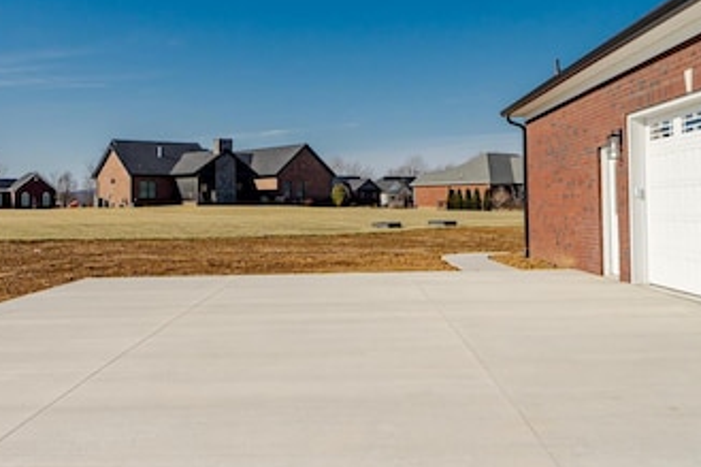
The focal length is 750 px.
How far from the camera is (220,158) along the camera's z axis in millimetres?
67855

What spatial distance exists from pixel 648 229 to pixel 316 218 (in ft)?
106

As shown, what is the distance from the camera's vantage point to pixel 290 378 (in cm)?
623

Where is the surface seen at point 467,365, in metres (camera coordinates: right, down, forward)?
(0.97, 1.11, 6.71)

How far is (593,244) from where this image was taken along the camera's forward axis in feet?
44.9

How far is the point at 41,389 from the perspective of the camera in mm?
5852

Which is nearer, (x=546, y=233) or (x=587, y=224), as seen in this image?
(x=587, y=224)

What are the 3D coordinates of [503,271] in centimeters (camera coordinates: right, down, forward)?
(284, 68, 1468)

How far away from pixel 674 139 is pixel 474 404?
22.3 ft

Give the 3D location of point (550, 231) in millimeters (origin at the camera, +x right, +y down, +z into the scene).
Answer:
(4165, -92, 16472)

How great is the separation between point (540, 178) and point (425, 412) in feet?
42.9

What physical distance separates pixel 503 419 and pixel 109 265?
1536 centimetres

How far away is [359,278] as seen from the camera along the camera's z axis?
13744 millimetres

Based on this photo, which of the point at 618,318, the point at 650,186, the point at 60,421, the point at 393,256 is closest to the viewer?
the point at 60,421

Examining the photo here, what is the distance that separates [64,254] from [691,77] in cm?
1810

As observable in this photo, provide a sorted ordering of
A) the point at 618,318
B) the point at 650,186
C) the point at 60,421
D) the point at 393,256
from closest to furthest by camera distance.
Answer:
1. the point at 60,421
2. the point at 618,318
3. the point at 650,186
4. the point at 393,256

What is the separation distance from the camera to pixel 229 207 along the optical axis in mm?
59563

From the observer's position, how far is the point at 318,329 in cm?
847

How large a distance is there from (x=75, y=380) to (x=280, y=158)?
6620 cm

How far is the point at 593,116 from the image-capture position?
13.6 m

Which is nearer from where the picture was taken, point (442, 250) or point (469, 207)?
point (442, 250)

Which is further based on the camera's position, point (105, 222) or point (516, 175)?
point (516, 175)

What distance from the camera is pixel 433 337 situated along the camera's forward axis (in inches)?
314
